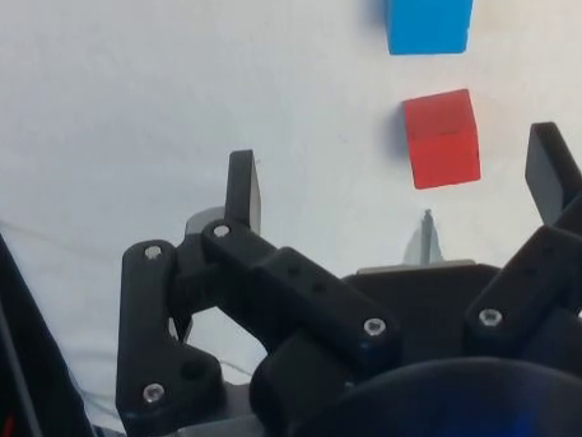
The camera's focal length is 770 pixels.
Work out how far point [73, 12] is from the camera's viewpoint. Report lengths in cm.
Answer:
The depth is 54.4 centimeters.
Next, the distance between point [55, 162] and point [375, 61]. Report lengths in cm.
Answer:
27.3 centimeters or so.
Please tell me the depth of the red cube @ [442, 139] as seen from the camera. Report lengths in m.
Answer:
It's 0.551 meters away.
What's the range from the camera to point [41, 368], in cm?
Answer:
I'd say 105.3 centimeters.
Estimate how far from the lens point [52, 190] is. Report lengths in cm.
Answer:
Depth: 66.3 centimeters.
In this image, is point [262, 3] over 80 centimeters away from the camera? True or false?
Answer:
False
